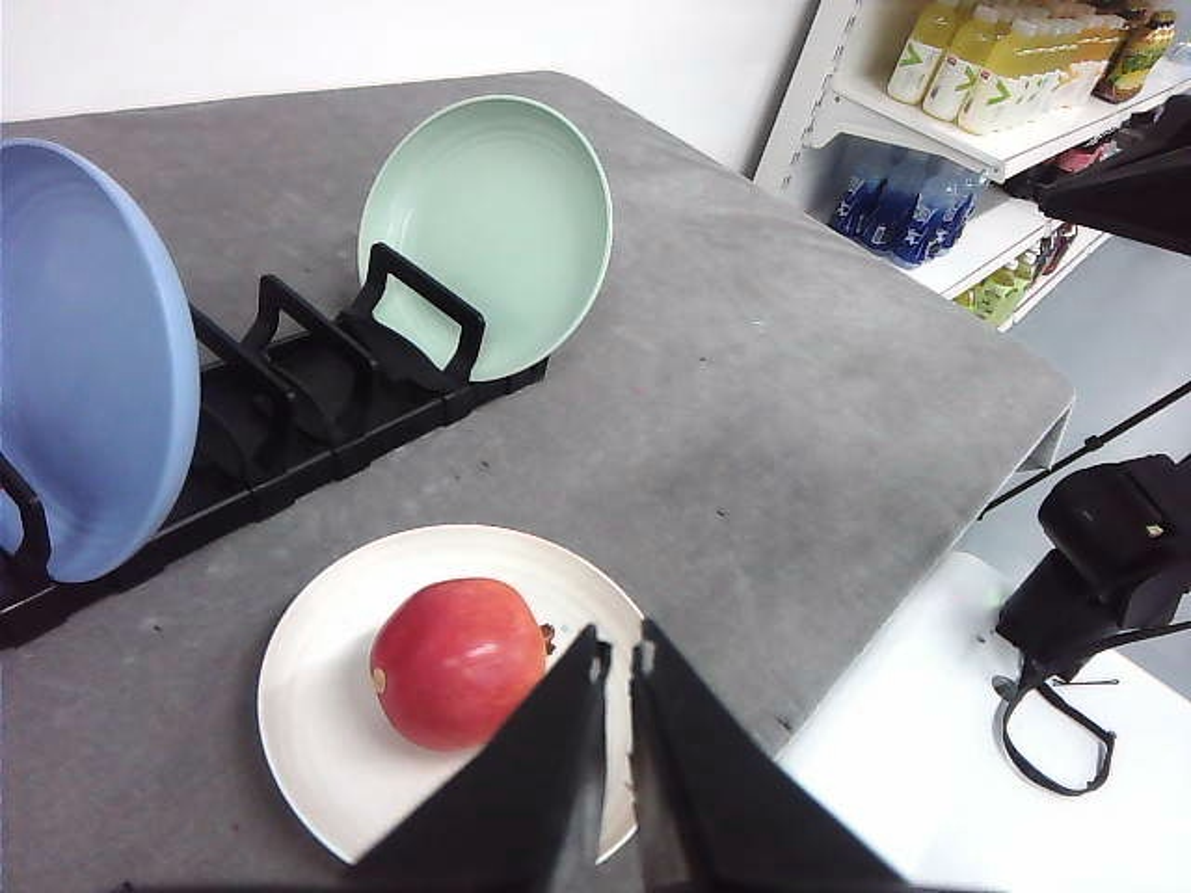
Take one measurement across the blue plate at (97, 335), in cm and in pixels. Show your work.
Actual size ≈ 17.9 cm
Opposite edges: (99, 170), (99, 575)
Size in pixels = 575 − 170 = 405 px
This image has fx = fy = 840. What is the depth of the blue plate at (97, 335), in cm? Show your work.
Distance = focal length × actual size / size in pixels = 840 × 17.9 / 405 = 37.1 cm
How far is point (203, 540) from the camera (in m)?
0.462
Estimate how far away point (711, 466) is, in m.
0.632
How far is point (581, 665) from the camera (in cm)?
11.0
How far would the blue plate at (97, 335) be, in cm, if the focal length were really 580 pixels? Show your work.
Distance = focal length × actual size / size in pixels = 580 × 17.9 / 405 = 25.6 cm
